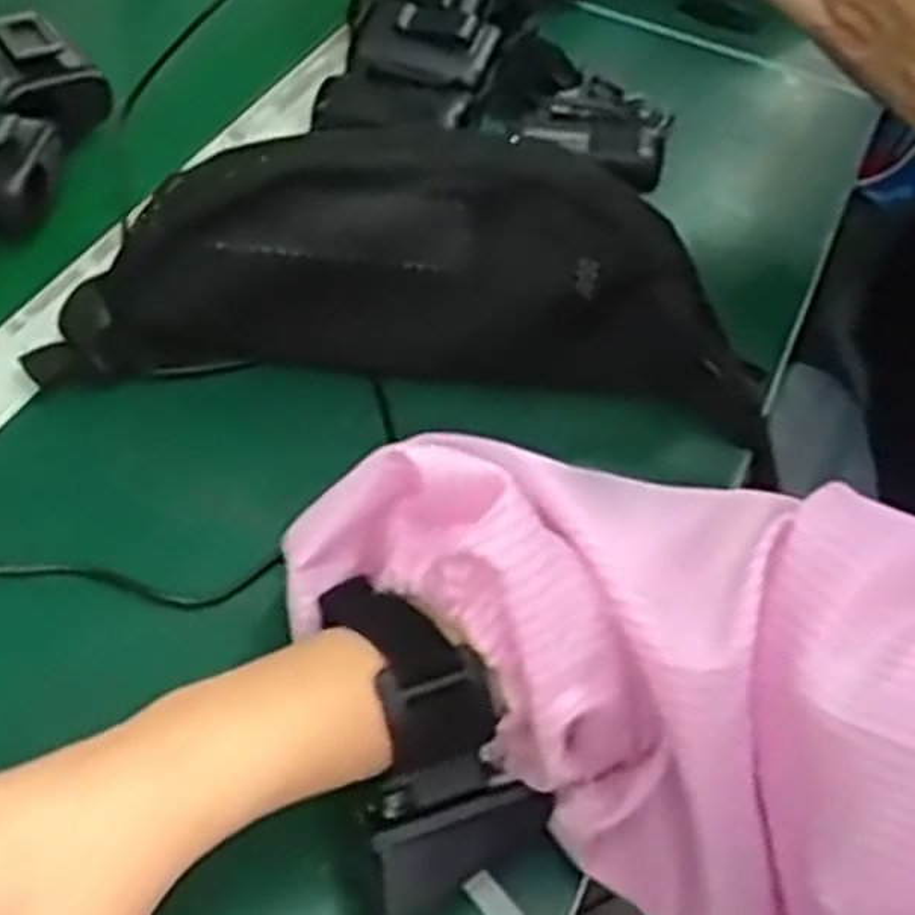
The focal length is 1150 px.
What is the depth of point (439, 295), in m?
0.492
